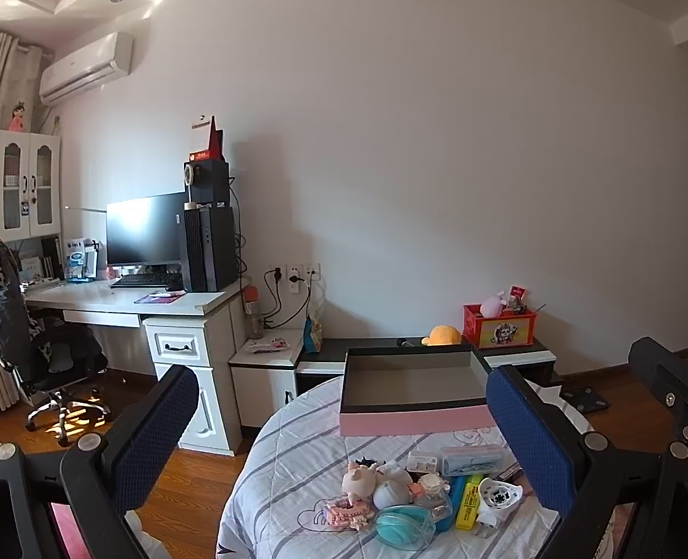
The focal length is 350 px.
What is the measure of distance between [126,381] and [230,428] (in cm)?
112.5

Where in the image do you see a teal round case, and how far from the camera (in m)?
[402, 525], 0.300 m

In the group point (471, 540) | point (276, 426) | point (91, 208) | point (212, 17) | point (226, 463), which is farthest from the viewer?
point (91, 208)

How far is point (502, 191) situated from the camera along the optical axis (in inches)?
63.79

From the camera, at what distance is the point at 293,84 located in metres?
1.594

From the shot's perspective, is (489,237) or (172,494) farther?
(489,237)

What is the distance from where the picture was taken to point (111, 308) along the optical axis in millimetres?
1280

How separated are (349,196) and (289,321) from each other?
70.6cm

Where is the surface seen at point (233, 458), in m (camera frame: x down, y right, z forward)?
(0.831, -0.502, 1.394)

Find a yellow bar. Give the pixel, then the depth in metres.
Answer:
(469, 502), 0.345 metres

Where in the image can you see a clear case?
(472, 460)

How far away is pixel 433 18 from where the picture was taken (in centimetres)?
147.3

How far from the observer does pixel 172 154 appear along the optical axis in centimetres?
169.2

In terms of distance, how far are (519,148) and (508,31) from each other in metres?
0.735

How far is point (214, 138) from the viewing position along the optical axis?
1.438 meters

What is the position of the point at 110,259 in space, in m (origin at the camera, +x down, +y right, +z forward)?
(-0.100, -1.322, 1.646)

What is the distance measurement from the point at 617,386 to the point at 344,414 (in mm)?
2116

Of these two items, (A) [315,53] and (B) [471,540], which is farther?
(A) [315,53]

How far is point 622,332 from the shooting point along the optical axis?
169.7 cm

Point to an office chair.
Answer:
(38, 347)

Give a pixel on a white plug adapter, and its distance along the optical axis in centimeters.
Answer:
(498, 500), 33.4 centimeters

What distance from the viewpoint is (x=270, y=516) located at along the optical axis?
0.355 m
